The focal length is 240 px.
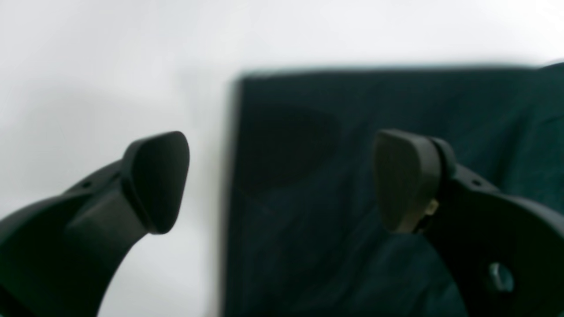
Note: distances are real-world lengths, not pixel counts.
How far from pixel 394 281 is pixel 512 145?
12.4 centimetres

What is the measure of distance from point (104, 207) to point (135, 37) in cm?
11.4

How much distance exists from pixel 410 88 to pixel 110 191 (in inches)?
6.45

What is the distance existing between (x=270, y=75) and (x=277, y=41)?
2.0 cm

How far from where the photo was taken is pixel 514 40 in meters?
0.154

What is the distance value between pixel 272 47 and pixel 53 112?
0.426 ft

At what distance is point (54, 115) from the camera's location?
134 mm

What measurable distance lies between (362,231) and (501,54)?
0.148 m

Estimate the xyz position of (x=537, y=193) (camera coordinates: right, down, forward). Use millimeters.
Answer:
(180, 23, 168)

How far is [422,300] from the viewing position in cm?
17.0

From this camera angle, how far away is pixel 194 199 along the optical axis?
0.148 metres

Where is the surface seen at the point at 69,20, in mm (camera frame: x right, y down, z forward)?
(-119, -77, 128)

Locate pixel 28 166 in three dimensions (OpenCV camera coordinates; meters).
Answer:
(-0.149, 0.003, 0.136)

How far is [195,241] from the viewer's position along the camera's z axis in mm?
152

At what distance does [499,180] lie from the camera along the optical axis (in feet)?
0.540

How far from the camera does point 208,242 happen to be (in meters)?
0.153

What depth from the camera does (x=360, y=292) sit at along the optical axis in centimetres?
16.5

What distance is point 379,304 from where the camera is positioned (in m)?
0.168
